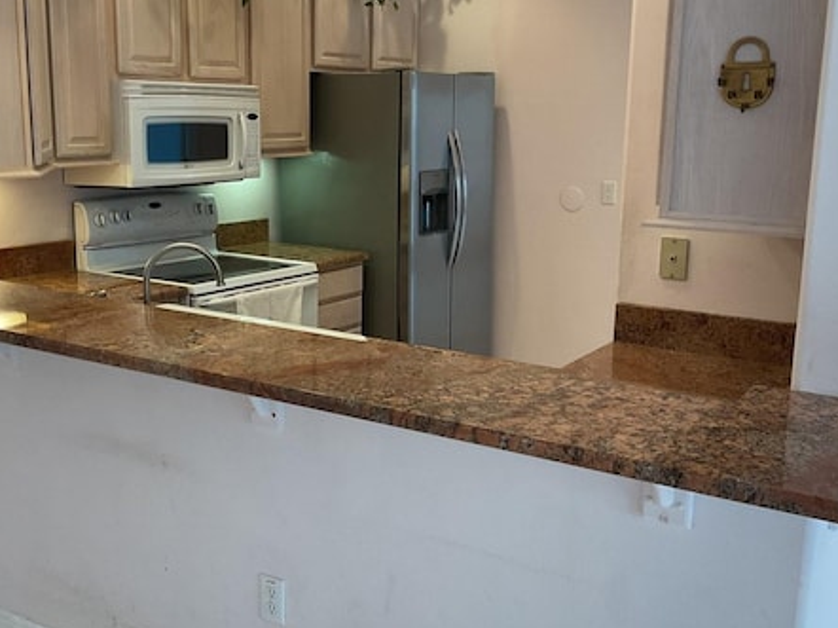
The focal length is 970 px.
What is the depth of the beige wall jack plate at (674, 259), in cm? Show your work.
Endpoints: (674, 237), (674, 281)
Physical size ~ 11.1 cm
Size in the image = 281 - 237 = 44 px
Depth = focal length * physical size / size in the image = 970 * 11.1 / 44 = 244.7 cm
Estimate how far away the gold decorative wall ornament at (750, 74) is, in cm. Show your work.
Endpoints: (746, 36), (746, 111)
Physical size ~ 15.7 cm
Size in the image = 111 - 36 = 75 px
Depth = focal length * physical size / size in the image = 970 * 15.7 / 75 = 203.1 cm
